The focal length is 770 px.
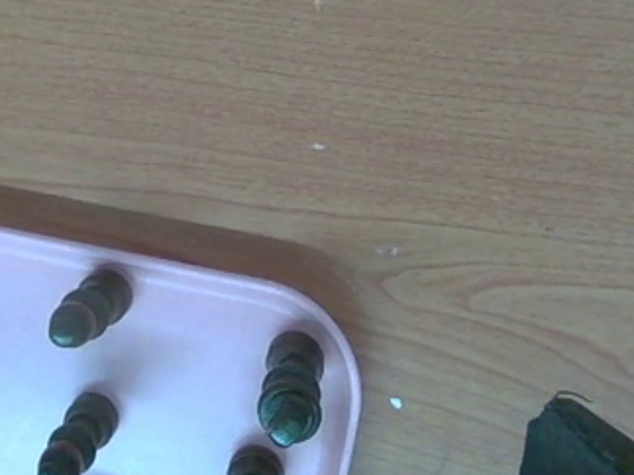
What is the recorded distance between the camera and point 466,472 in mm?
252

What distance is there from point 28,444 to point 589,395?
178 mm

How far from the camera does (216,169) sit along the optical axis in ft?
0.781

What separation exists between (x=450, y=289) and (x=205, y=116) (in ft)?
0.301

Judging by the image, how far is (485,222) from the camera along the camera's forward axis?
0.238 metres

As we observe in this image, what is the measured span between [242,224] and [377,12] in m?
0.077

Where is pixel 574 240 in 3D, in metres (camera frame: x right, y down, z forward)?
(0.075, 0.000, 0.238)

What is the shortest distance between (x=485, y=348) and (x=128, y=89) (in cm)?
13.6

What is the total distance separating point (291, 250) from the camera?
9.51 inches

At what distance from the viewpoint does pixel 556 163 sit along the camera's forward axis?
9.23 inches

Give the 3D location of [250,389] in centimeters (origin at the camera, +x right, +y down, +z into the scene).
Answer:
(-2.2, 4.7, 24.7)

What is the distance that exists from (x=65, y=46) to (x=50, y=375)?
0.107 m

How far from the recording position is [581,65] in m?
0.229

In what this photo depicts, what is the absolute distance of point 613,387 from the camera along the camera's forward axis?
24.5 centimetres

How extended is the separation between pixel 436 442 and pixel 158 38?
0.500 ft

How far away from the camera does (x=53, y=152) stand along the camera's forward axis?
0.239m

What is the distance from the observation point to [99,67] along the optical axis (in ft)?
0.767

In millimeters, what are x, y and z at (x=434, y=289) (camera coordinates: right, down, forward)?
(35, 15, 242)
